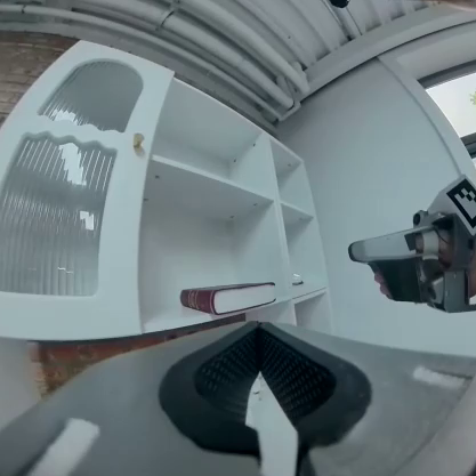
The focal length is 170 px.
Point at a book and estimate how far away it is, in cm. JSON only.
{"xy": [227, 298], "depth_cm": 31.1}
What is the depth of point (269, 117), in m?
1.254
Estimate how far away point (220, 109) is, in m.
0.501
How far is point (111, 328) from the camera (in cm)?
17.7
